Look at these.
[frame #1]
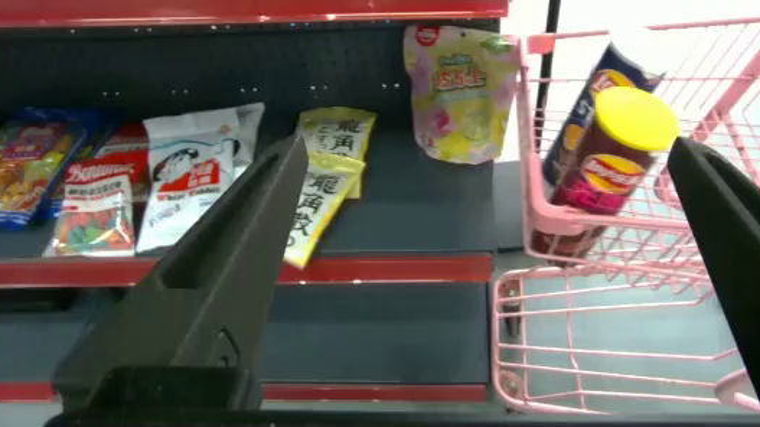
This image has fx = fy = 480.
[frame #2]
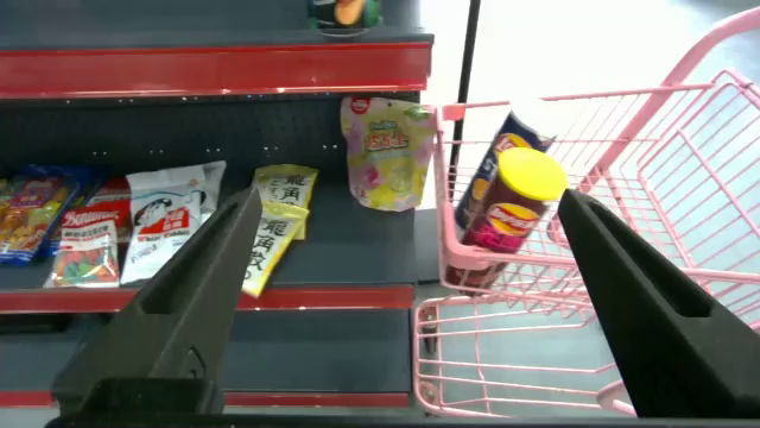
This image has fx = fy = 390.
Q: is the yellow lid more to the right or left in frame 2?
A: right
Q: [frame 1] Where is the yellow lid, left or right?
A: right
